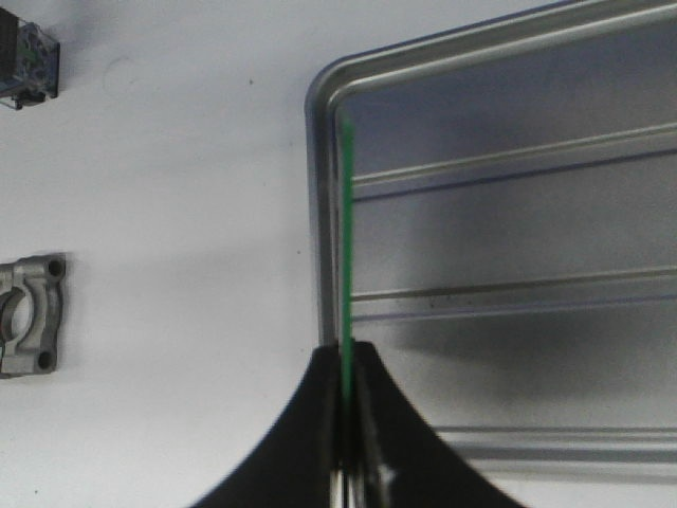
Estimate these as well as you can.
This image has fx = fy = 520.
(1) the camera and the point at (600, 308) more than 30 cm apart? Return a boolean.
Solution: False
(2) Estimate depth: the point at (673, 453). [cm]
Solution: Maybe 15.2 cm.
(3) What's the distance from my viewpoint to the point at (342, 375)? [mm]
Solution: Estimated at 98 mm.
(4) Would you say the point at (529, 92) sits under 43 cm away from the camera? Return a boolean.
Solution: True
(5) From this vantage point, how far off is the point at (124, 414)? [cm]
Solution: Estimated at 22.0 cm.
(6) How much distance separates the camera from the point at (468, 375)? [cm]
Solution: Around 17.4 cm.
